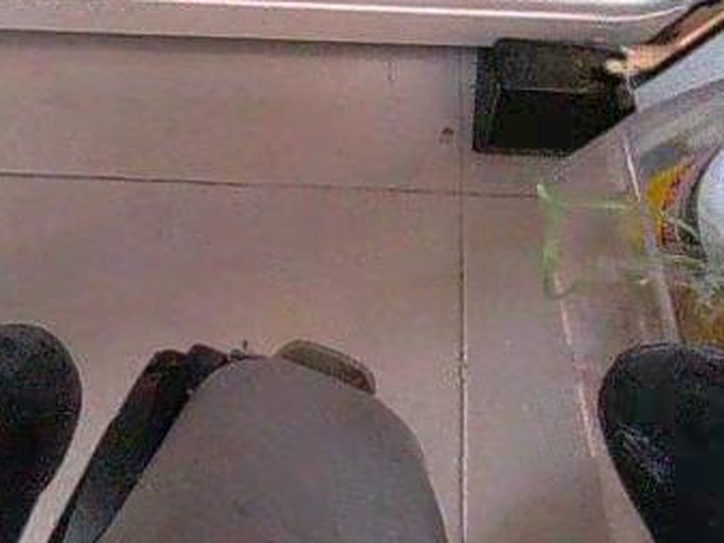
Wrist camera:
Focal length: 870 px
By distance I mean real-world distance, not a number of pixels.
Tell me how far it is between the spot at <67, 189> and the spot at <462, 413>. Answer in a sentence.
The spot at <462, 413> lies at a distance from the spot at <67, 189> of about 0.286 meters.
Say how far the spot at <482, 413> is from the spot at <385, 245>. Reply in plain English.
Straight-line distance, the spot at <482, 413> to the spot at <385, 245>: 0.123 meters.
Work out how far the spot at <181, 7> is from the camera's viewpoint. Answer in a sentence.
From where the picture was taken, the spot at <181, 7> is about 0.454 meters away.
